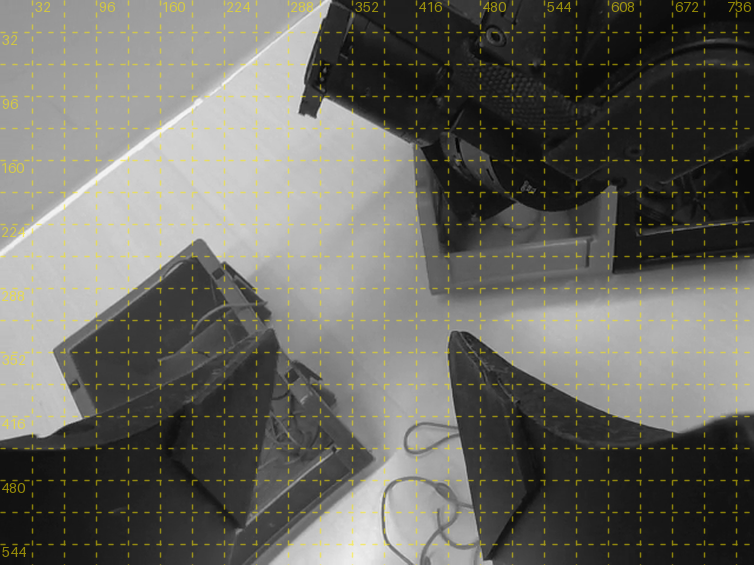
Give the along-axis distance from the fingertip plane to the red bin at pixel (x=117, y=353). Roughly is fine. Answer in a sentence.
Counting only the direction the gripper points, the red bin at pixel (x=117, y=353) is ahead of the jaw tips by 8 centimetres.
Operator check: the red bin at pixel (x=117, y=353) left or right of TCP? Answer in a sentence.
Relative to the gripper, the red bin at pixel (x=117, y=353) is on the left.
